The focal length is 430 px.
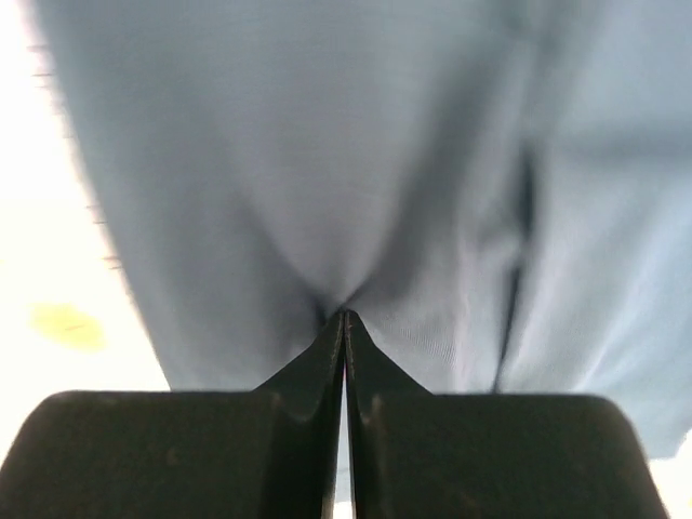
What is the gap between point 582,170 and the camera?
12.5 cm

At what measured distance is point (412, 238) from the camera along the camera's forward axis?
13.9cm

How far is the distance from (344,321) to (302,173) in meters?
0.05

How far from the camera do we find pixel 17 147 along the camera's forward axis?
105 mm

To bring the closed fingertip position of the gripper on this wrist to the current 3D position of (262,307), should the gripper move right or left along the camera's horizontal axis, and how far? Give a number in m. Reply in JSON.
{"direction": "left", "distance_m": 0.028}

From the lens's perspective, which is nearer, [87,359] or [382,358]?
[382,358]

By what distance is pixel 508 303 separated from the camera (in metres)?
0.15

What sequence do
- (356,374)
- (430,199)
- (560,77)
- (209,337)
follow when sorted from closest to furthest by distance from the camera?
(356,374), (560,77), (430,199), (209,337)

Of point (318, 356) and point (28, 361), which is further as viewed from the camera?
point (28, 361)

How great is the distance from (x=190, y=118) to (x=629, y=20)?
11.1 centimetres

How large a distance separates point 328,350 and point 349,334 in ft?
0.05

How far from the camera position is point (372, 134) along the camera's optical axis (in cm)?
11.9

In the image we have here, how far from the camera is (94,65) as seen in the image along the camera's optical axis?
99 millimetres

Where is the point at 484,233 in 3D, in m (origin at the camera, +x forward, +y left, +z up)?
(0.137, -0.045, 0.010)

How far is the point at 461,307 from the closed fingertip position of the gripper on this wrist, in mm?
43

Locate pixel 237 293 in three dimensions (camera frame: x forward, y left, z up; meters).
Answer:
(0.145, 0.037, -0.010)

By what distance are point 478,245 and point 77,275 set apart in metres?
0.13

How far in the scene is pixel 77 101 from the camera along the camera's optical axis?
103 millimetres

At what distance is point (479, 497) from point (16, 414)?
200 mm

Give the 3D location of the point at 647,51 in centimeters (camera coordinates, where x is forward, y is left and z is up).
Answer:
(10.5, -7.6, 5.3)

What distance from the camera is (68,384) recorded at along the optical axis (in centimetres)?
15.9

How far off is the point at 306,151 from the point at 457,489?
104 millimetres

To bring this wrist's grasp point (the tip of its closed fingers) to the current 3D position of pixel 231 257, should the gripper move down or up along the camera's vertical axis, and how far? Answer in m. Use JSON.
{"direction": "up", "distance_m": 0.021}

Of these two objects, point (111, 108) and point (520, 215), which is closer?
point (111, 108)

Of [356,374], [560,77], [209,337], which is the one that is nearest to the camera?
[356,374]

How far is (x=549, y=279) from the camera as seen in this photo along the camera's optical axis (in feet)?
0.48

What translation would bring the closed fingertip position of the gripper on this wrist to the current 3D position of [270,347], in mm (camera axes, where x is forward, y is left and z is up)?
(13, 27, -13)
